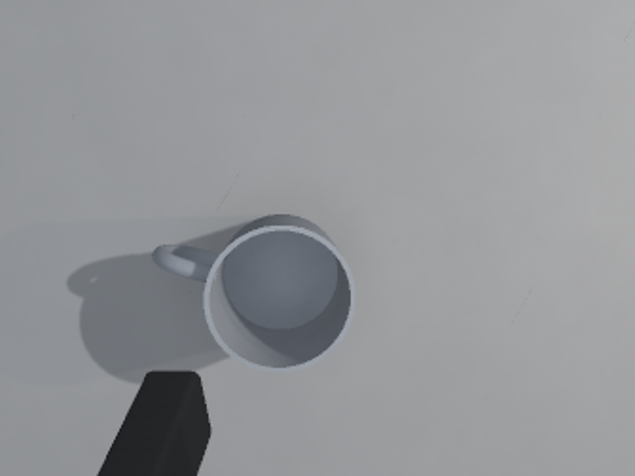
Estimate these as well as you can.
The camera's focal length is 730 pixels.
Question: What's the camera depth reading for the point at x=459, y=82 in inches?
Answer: Approx. 20.2 inches

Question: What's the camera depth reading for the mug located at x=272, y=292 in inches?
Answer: Approx. 20.3 inches

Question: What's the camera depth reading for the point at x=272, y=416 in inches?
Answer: Approx. 20.8 inches

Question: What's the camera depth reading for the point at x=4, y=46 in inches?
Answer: Approx. 19.6 inches

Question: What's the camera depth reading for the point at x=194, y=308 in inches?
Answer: Approx. 20.4 inches

